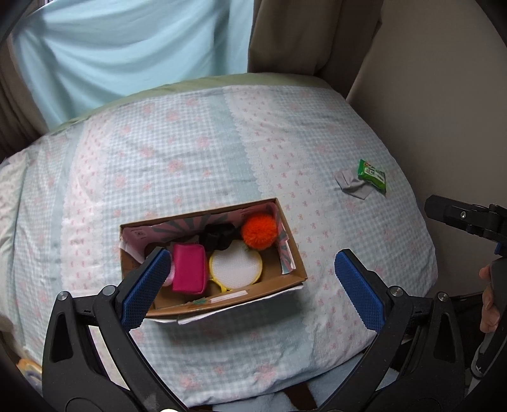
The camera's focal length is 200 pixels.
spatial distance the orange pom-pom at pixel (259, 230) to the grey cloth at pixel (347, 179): 13 inches.
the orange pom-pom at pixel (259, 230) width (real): 3 inches.
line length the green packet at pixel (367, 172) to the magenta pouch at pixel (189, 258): 21 inches.
